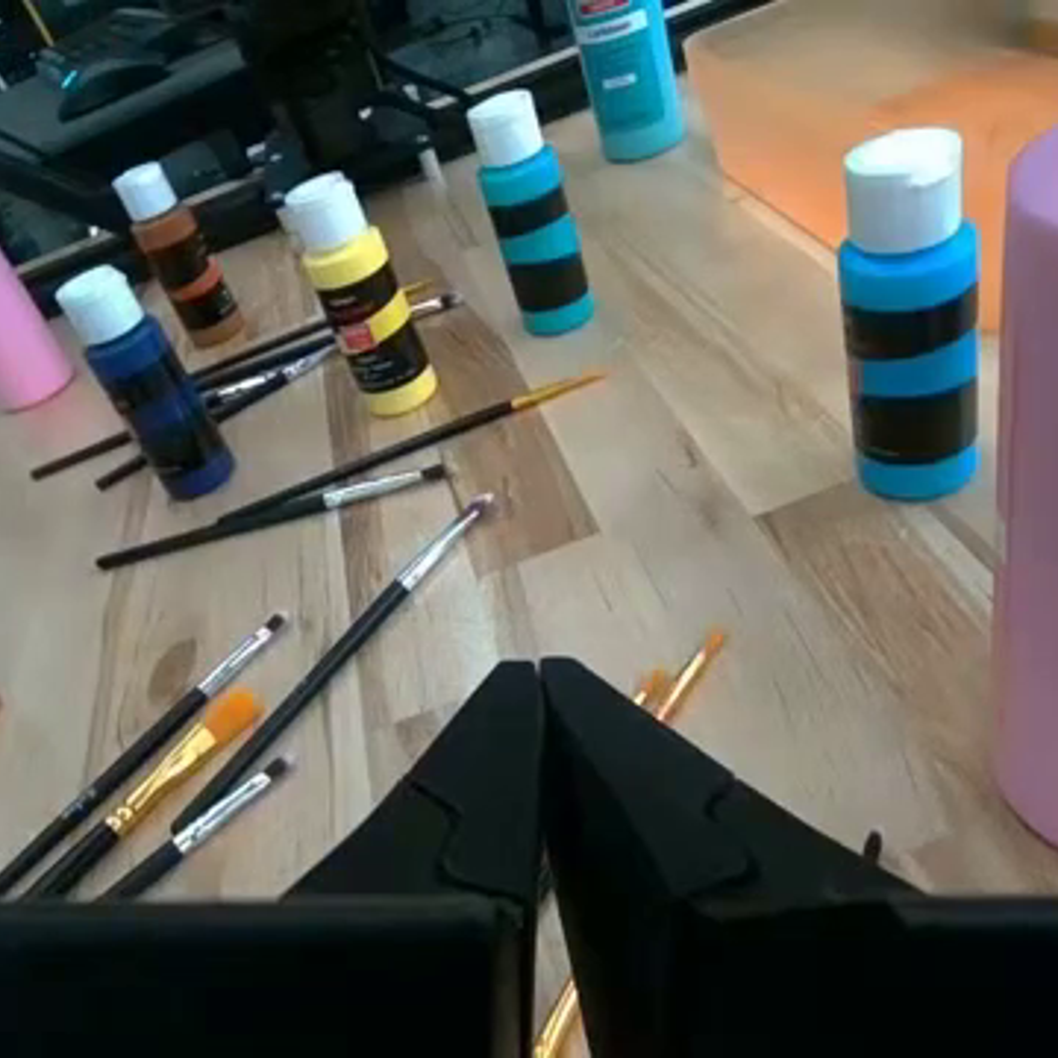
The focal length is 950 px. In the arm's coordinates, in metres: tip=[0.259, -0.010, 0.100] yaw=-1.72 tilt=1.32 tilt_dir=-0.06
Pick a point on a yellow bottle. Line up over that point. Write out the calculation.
Yellow bottle: pixel (345, 251)
Where the gripper would land: below the picture
Offset right in the picture ≈ -0.069 m
Offset up in the picture ≈ 0.281 m
Picture right, in the arm's axes = (cos(yaw), sin(yaw)) = (cos(-1.72), sin(-1.72)) = (-0.149, -0.989)
Picture up, in the arm's axes = (-sin(yaw), cos(yaw)) = (0.989, -0.149)
Move = offset right × picture right + offset up × picture up = -0.069 × (-0.149, -0.989) + 0.281 × (0.989, -0.149) = (0.288, 0.026) m
Goal = tip + move = (0.259, -0.010) + (0.288, 0.026) = (0.547, 0.016) m
Distance to move = √(0.288² + 0.026²) = 0.289 m
Lined up before the move (within 0.02 m)? 0.289 ≥ 0.02, so no
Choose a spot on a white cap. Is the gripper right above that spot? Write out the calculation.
White cap: pixel (906, 163)
Where the gripper would land: below the picture
Offset right in the picture ≈ 0.097 m
Offset up in the picture ≈ 0.159 m
Picture right, in the arm's axes = (cos(yaw), sin(yaw)) = (cos(-1.72), sin(-1.72)) = (-0.149, -0.989)
Picture up, in the arm's axes = (-sin(yaw), cos(yaw)) = (0.989, -0.149)
Move = offset right × picture right + offset up × picture up = 0.097 × (-0.149, -0.989) + 0.159 × (0.989, -0.149) = (0.143, -0.120) m
Goal = tip + move = (0.259, -0.010) + (0.143, -0.120) = (0.402, -0.130) m
Distance to move = √(0.143² + (-0.120)²) = 0.187 m
Lined up (within 0.02 m)? 0.187 ≥ 0.02, so no
